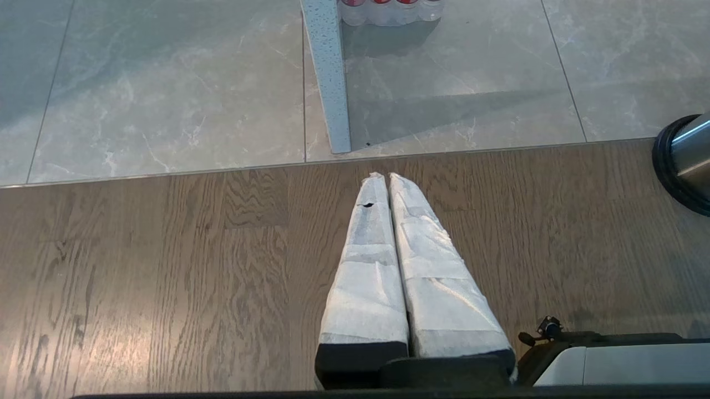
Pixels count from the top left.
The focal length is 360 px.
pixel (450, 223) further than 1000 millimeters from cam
No
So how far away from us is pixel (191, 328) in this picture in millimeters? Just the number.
679
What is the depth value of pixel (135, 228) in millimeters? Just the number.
746
